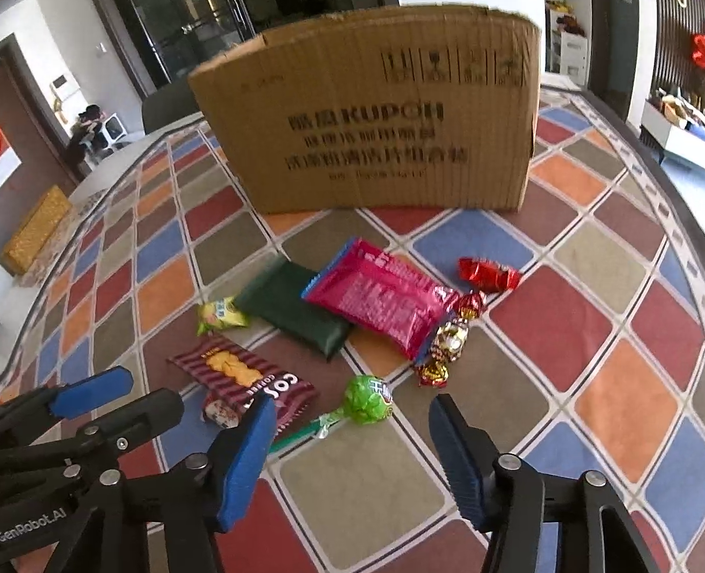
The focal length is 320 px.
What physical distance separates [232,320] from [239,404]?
0.075m

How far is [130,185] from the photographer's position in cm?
48.7

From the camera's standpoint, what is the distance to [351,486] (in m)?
0.137

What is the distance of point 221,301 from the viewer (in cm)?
21.4

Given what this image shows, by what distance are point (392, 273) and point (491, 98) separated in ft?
0.414

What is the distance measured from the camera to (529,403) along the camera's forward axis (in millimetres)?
142

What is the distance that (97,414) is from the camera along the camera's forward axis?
7.63 inches

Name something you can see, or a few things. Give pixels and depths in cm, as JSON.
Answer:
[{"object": "red foil candy", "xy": [489, 275], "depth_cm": 17.9}, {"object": "pink pack", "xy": [382, 300], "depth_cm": 17.6}, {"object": "small yellow-green sachet", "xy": [220, 315], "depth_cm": 20.6}, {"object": "brown cardboard box", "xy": [384, 130], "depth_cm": 19.0}, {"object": "dark green pack", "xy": [297, 312], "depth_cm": 19.5}, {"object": "green lollipop", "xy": [369, 406], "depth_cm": 14.1}]

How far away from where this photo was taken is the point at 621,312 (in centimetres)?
15.5

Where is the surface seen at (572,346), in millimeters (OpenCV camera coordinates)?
(131, 33, 153)

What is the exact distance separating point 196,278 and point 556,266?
289mm

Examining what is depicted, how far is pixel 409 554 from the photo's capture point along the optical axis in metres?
0.109

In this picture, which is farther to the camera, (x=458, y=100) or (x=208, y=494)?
(x=458, y=100)

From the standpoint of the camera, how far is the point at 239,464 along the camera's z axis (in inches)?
2.84

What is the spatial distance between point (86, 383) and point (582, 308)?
0.303 m

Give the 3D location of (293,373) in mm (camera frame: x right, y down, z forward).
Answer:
(-35, 52, 184)

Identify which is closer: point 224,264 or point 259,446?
point 259,446

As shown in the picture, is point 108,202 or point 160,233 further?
point 108,202
